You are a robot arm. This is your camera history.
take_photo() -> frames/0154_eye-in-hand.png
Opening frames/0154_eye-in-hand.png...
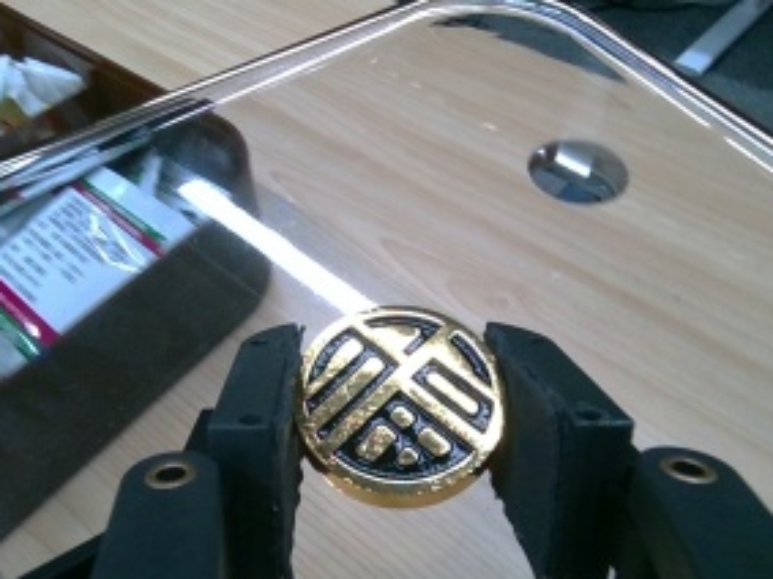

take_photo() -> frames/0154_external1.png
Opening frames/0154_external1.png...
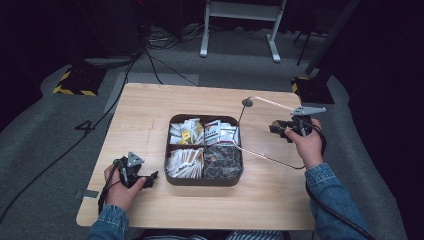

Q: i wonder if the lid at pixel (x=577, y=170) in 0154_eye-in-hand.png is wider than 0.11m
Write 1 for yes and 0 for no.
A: 0
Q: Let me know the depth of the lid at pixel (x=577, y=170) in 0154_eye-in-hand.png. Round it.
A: 0.31m
